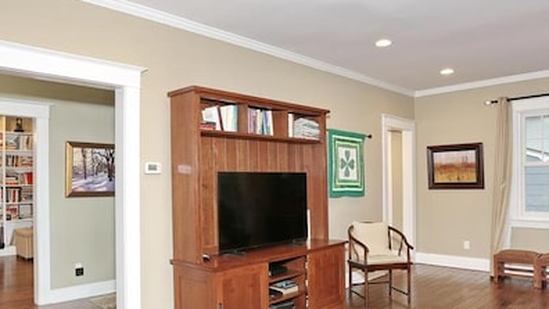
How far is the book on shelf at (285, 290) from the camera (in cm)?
375.4
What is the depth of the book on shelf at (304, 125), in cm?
433.6
